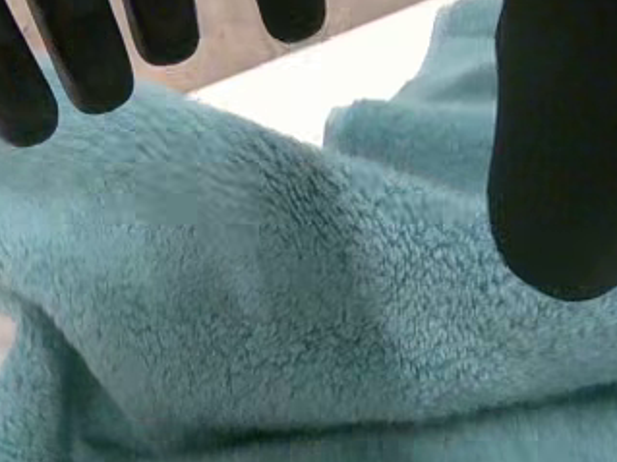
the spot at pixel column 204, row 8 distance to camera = 68 cm
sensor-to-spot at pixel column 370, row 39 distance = 68 cm
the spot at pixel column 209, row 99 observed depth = 66 cm
